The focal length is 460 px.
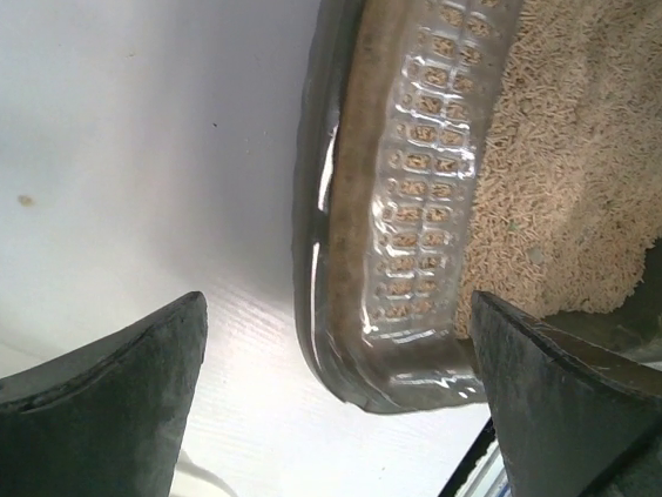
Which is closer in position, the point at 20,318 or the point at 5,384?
the point at 5,384

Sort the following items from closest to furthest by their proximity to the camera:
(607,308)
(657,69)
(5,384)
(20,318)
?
1. (5,384)
2. (20,318)
3. (657,69)
4. (607,308)

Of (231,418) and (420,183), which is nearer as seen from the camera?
(420,183)

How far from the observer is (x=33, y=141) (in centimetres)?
16.8

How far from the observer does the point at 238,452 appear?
258mm

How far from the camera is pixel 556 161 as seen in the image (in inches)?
10.86

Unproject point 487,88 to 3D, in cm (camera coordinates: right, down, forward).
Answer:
(5.9, -6.0, 16.9)

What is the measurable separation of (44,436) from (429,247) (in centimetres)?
13.9

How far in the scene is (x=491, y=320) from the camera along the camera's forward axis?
128 mm

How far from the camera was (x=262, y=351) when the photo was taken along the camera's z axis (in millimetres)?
244

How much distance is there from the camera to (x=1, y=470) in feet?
0.20

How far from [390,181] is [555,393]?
0.09m

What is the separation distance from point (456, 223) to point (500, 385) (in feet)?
0.25

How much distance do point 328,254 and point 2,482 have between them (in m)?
0.11

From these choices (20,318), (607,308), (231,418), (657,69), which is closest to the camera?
(20,318)

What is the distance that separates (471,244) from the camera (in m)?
0.28

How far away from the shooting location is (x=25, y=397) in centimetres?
7.0

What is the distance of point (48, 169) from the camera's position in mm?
173

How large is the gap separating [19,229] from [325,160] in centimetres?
12.0

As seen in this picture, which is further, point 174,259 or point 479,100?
point 174,259

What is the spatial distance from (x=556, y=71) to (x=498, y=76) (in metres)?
0.11

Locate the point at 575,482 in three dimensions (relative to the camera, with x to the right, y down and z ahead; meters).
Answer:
(0.045, 0.043, 0.082)

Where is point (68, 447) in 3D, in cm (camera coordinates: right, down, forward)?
(-4.3, 3.3, 7.6)
